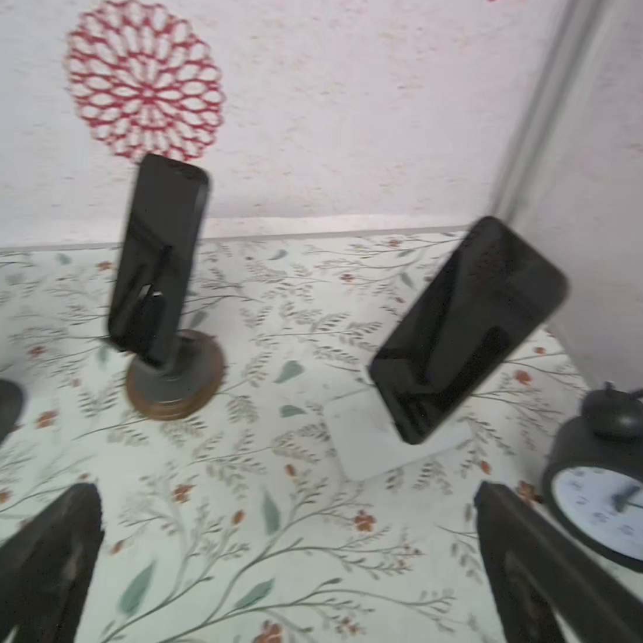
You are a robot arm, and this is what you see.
### Which of the clock at 639,490 or the dark phone at 499,288 could be slid right, as the camera sees it, without getting any closer to the other? Return JSON.
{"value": "the clock"}

### If you flipped this picture across its vertical axis, on which side of the clock at 639,490 would the dark phone at 499,288 be: right or left? Return JSON.
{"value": "right"}

### If you spun the picture half a turn, which of the clock at 639,490 or the dark phone at 499,288 would sit lower in the frame? Return JSON.
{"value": "the dark phone"}

